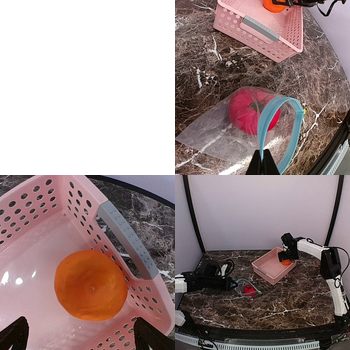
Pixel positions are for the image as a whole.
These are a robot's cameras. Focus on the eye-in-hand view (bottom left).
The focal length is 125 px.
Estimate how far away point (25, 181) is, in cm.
9.9
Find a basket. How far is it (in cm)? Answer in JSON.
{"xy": [15, 215], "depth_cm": 12.3}
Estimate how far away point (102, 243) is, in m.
0.143
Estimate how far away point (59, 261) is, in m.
0.169
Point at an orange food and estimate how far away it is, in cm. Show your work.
Pixel: (91, 284)
Opposite edges: (54, 285), (126, 285)
Apparent size = 126 - 54 = 72 px
True size ≈ 7.4 cm
Distance = focal length * true size / apparent size = 125 * 7.4 / 72 = 12.8 cm
